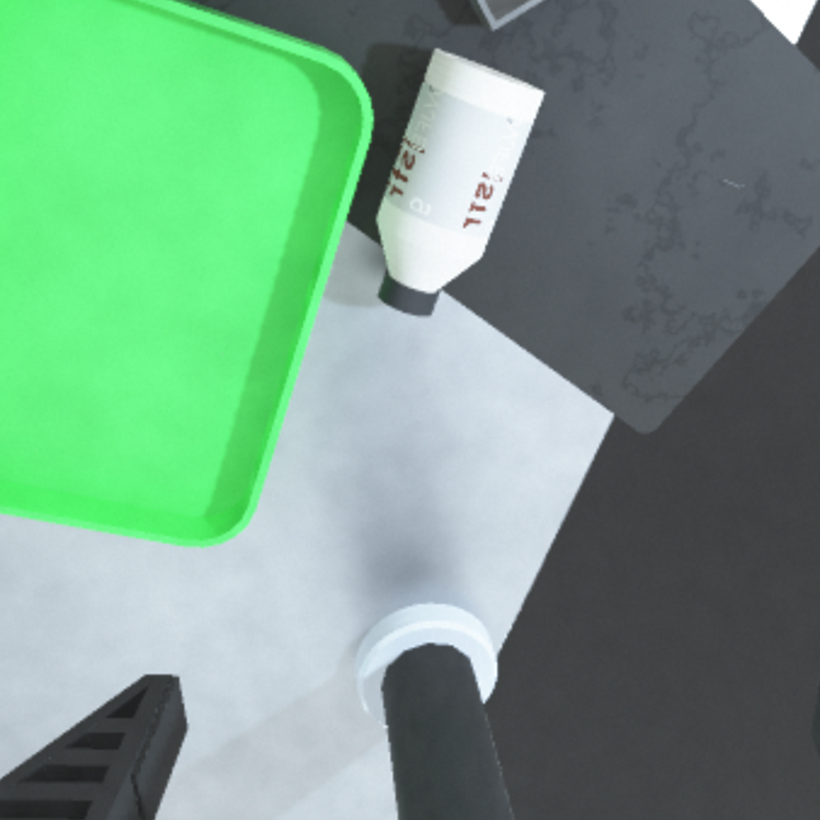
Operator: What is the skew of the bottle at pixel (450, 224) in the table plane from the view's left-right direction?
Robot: 71°.
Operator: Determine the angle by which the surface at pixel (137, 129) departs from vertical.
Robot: 90°.
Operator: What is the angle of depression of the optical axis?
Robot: 63°.
